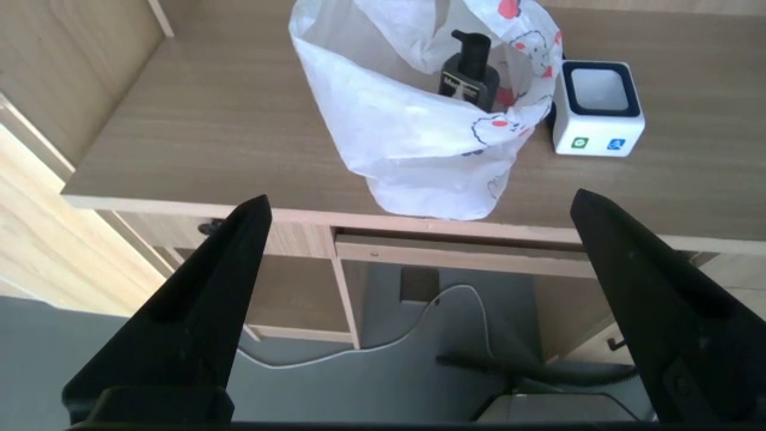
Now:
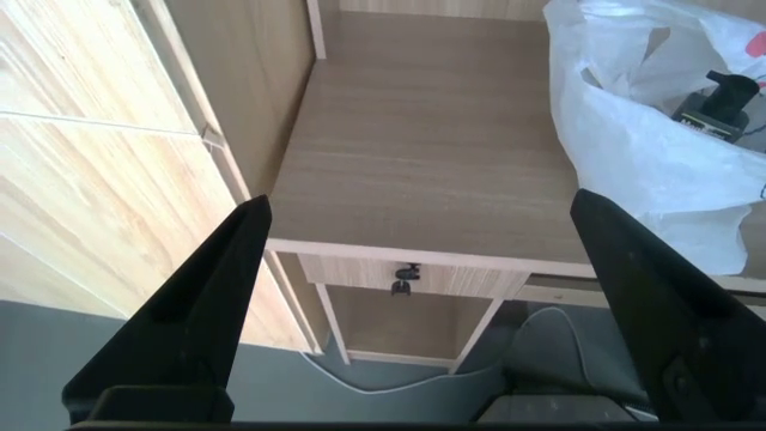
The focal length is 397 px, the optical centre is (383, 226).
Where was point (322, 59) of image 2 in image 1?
[170, 37]
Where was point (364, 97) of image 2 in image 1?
[199, 70]
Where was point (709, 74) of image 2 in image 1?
[453, 33]
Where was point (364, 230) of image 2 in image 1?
[157, 186]
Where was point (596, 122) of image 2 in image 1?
[314, 73]
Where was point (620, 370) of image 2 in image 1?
[523, 344]
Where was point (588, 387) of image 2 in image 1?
[490, 360]
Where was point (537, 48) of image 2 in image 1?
hidden
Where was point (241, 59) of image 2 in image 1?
[24, 26]
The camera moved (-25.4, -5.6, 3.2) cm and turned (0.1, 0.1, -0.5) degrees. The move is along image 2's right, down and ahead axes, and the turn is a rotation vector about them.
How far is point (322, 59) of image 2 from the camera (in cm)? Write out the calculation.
In image 1: (170, 37)
Lens distortion: small
Corrected for the turn = (170, 37) rotated by (-0.1, -0.1, 0.5) degrees = (171, 36)
Disparity in x = 171 - 322 = -151 px
Pixels from centre = 171 - 383 = -212 px
Depth = (focal length · move right - pixels from centre · move ahead) / disparity = (397 · (-25.4) - (-212) · 3.2) / (-151) = (-10083.8 - (-678.4)) / (-151) = -9405.4 / (-151) = 62.3 cm
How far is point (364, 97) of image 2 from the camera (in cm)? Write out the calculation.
In image 1: (199, 70)
Lens distortion: small
Corrected for the turn = (199, 70) rotated by (-0.1, -0.1, 0.5) degrees = (200, 69)
Disparity in x = 200 - 364 = -164 px
Pixels from centre = 200 - 383 = -183 px
Depth = (focal length · move right - pixels from centre · move ahead) / disparity = (397 · (-25.4) - (-183) · 3.2) / (-164) = (-10083.8 - (-585.6)) / (-164) = -9498.2 / (-164) = 57.9 cm
